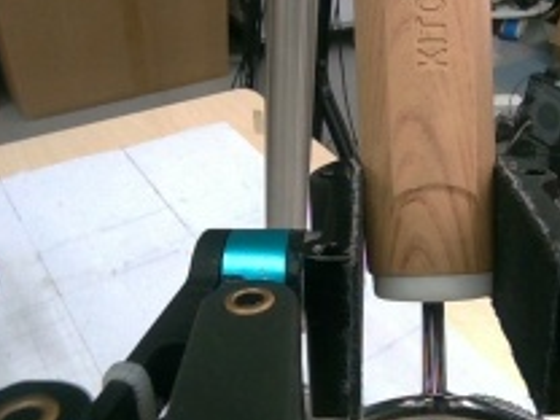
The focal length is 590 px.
Question: From the camera, how far is the surface at (432, 165)? No need to be exact.
Answer: 10cm.

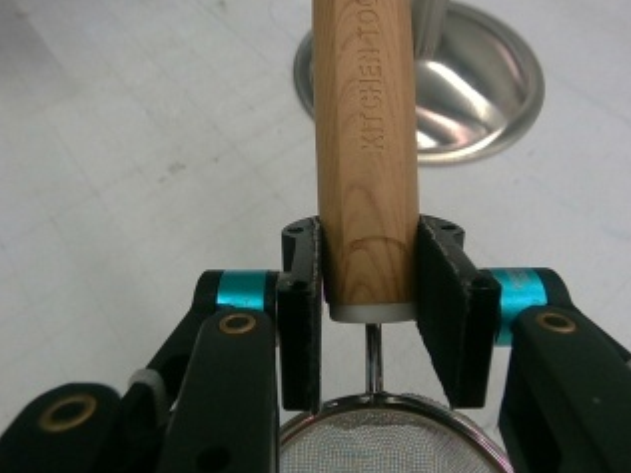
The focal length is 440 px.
Question: From the camera, how far is the surface at (576, 76)? No need to be exact.
Answer: 25cm.

